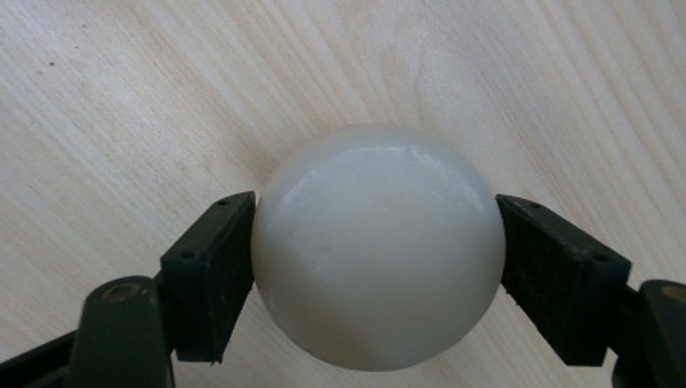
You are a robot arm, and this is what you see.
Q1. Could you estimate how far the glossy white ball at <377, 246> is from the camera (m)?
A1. Maybe 0.075 m.

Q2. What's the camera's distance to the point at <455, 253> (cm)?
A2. 7.7 cm.

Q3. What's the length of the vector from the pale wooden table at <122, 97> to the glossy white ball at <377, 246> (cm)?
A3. About 10.4 cm.

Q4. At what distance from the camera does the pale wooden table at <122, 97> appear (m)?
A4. Its depth is about 0.120 m.

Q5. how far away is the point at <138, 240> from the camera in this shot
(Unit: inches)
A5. Somewhere near 5.1 in.

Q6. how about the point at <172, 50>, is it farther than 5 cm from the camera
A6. yes

